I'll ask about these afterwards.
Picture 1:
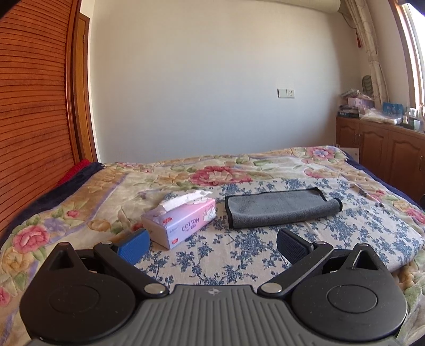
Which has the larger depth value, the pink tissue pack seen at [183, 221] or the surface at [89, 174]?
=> the surface at [89, 174]
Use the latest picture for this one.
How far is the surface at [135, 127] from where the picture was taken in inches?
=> 63.0 inches
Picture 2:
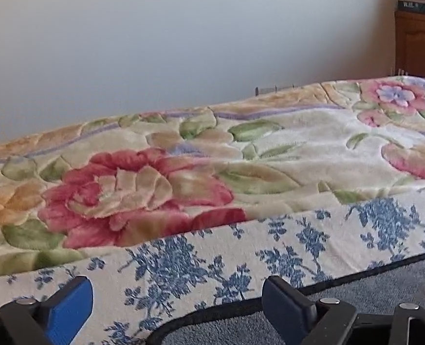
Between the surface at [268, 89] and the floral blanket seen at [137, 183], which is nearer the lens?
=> the floral blanket seen at [137, 183]
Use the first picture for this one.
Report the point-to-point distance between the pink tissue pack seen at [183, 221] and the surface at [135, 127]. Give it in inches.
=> 59.1 inches
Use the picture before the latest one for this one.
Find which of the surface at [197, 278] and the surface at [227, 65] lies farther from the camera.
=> the surface at [227, 65]
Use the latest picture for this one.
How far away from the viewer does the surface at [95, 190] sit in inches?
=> 18.0 inches
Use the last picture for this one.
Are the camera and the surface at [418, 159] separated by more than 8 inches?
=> yes
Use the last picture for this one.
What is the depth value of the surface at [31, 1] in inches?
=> 42.4 inches
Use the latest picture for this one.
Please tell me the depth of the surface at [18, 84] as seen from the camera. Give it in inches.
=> 46.8 inches
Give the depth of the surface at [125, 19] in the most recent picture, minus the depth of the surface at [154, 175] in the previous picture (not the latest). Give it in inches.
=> 14.3 inches
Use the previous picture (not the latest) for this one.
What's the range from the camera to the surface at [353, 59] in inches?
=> 52.2 inches
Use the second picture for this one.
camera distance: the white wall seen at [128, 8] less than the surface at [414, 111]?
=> no
